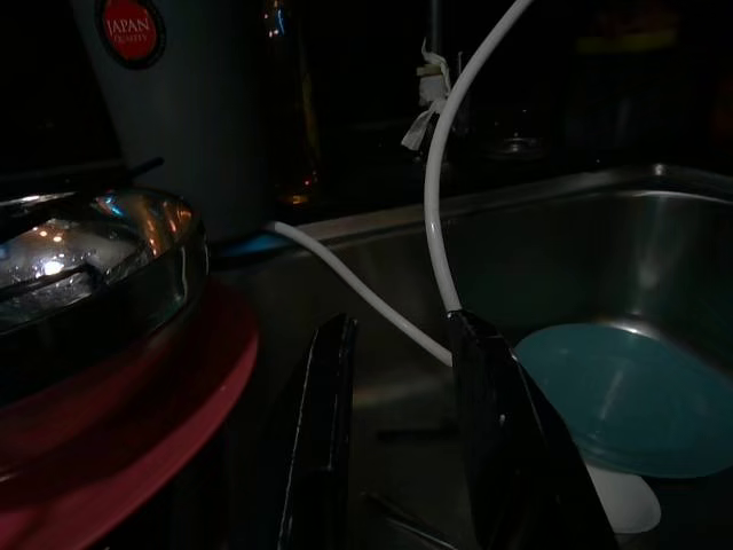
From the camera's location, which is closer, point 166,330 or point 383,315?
point 166,330

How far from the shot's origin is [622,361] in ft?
1.716

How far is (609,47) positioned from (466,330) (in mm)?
544

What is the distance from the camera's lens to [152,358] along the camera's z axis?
174 mm

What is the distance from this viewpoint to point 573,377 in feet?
1.667

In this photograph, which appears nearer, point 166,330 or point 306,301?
point 166,330

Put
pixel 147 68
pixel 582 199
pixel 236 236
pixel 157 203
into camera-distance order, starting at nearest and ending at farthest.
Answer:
pixel 157 203, pixel 147 68, pixel 236 236, pixel 582 199

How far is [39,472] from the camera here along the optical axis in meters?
0.166

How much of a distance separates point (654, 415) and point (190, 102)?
1.628 feet

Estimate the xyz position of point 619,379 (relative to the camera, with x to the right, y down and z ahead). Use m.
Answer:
(0.266, 0.116, 0.504)

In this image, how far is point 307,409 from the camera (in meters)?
0.075

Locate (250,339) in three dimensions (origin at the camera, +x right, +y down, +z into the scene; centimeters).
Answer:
(-5.1, 3.0, 20.9)

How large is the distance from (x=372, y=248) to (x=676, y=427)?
0.332 metres

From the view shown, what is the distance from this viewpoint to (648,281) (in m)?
0.536

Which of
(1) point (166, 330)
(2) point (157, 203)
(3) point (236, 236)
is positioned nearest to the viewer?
(1) point (166, 330)

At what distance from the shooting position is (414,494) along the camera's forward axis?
421 mm

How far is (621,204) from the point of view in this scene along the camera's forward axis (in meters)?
0.519

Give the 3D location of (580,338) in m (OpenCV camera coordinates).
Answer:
(0.247, 0.079, 0.554)

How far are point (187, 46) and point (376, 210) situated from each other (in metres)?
0.212

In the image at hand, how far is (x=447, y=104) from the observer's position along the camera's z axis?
1.185 feet

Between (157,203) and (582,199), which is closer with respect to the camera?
(157,203)

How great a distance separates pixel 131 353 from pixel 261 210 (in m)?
0.258

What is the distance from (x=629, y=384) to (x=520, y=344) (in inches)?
4.54
